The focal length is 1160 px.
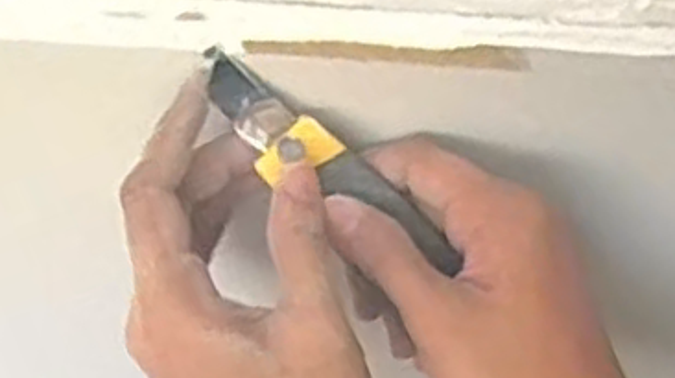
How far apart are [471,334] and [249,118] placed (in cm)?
11.9

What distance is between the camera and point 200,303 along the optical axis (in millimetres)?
396

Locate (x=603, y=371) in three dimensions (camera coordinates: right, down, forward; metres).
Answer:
(0.097, 0.066, 0.416)

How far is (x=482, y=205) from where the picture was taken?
1.415 feet

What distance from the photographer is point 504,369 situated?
1.331ft

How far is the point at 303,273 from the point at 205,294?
1.39 inches

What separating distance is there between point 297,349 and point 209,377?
0.03 metres

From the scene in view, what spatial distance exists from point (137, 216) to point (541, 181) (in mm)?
165

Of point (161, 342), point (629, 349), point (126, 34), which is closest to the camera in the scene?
point (161, 342)

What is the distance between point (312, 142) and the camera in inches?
17.42

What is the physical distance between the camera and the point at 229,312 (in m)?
0.40

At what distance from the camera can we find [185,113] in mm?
424

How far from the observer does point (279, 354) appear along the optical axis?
395mm

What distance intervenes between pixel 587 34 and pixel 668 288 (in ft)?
0.54

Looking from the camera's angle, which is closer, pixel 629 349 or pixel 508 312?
pixel 508 312

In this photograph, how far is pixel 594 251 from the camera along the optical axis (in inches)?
20.59

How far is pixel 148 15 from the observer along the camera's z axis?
0.43 metres

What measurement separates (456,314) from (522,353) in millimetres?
27

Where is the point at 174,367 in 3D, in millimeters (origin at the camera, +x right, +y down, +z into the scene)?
(-56, 61, 395)

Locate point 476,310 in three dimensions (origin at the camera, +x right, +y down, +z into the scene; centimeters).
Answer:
(5.0, 4.3, 40.8)

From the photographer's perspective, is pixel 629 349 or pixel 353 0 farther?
pixel 629 349

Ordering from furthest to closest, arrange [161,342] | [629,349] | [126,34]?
[629,349] → [126,34] → [161,342]
